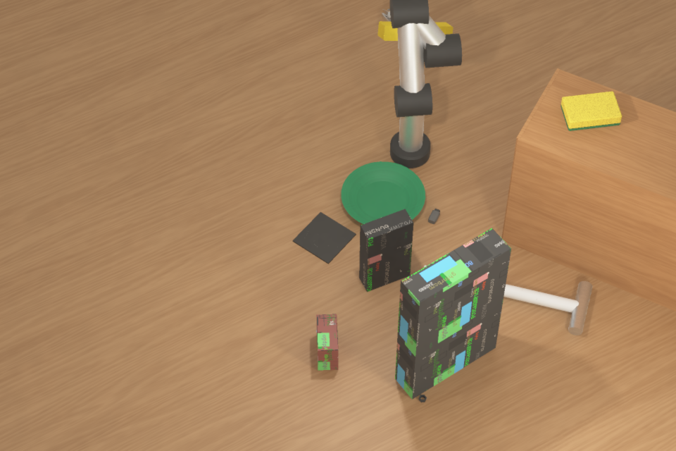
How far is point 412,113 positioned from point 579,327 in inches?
21.00

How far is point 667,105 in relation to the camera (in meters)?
3.160

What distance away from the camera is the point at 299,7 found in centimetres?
333.6

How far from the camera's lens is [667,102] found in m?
3.165

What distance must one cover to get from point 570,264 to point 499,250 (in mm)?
405

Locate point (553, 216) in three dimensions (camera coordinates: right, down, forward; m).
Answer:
(0.410, -0.017, 2.812)

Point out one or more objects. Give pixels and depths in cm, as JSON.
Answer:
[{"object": "box", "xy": [327, 342], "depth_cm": 272.2}]

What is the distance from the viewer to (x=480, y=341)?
273.3 centimetres

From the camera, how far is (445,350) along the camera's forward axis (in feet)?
8.751

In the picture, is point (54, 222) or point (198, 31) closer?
point (54, 222)

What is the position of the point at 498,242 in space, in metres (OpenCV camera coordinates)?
(0.276, 0.030, 2.544)

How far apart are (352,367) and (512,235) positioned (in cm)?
42.8

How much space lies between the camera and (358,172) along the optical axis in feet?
9.932

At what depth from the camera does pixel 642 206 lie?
104.96 inches

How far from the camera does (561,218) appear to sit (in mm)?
2804

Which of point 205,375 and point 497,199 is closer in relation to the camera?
point 205,375

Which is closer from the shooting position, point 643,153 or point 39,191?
point 643,153

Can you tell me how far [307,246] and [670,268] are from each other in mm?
704
